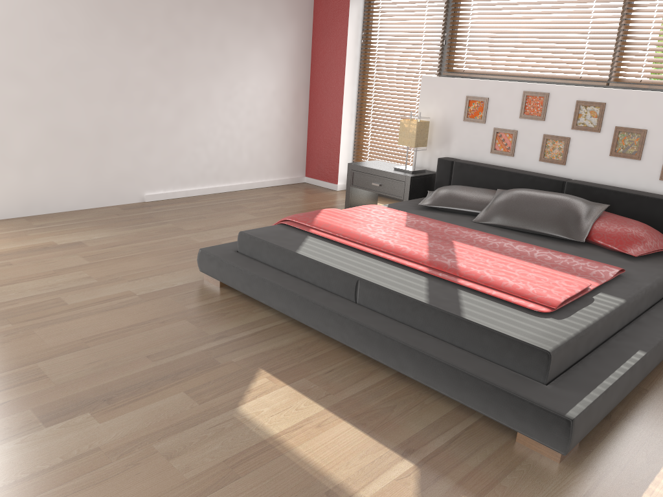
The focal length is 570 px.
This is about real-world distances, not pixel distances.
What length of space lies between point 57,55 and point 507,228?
11.3ft

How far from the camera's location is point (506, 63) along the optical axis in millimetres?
4649

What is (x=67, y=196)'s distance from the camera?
4530mm

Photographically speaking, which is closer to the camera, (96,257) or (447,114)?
(96,257)

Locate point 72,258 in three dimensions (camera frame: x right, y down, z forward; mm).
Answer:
(-1596, 62, 3533)

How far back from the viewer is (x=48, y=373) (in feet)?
7.43

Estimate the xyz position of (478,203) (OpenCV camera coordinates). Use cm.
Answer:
(100, -31, 392)

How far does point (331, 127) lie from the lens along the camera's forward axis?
5.90 m

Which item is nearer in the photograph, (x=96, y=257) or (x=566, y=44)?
(x=96, y=257)

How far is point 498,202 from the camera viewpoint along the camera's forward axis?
374 cm

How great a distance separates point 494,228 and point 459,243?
1.91ft

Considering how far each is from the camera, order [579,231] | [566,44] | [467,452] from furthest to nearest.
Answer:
1. [566,44]
2. [579,231]
3. [467,452]

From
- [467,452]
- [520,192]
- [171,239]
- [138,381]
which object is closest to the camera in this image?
[467,452]

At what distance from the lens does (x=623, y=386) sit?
7.11ft

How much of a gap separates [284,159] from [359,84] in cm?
108

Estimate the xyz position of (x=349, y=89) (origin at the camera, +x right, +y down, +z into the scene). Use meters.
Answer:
(0.18, -1.59, 5.75)

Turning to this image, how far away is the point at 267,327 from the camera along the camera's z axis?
2.78 meters

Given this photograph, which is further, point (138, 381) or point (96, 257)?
point (96, 257)

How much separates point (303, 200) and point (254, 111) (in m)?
1.02

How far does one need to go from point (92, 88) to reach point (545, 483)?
13.7ft

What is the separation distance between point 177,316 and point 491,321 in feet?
4.95

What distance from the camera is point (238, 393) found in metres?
2.21

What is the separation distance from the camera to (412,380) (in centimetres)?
239
